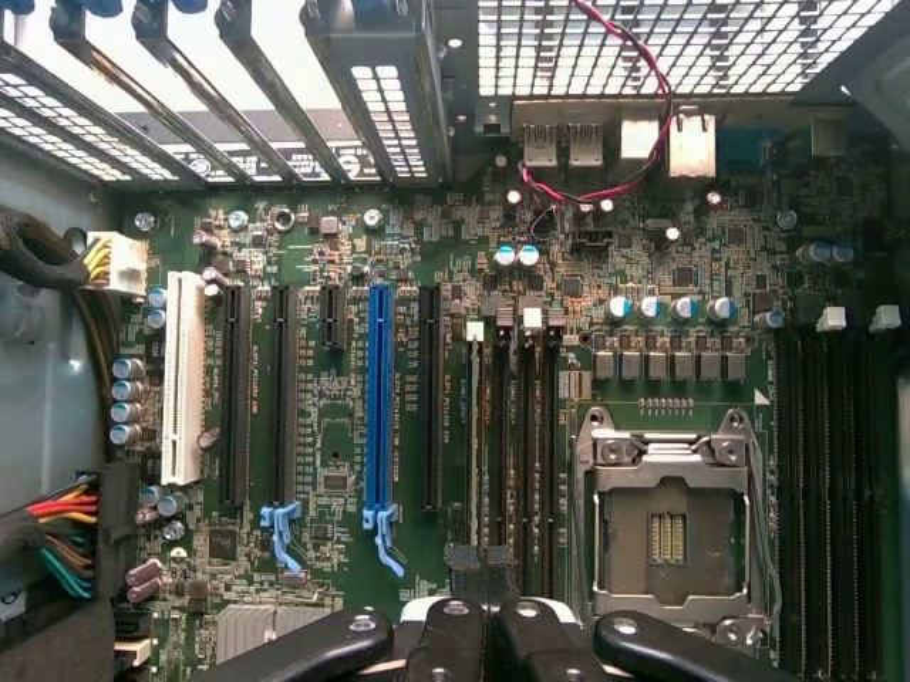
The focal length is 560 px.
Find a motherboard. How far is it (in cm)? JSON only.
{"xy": [418, 380], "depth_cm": 23.1}
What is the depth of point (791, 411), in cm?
22.3
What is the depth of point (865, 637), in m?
0.218
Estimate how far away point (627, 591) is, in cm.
22.2
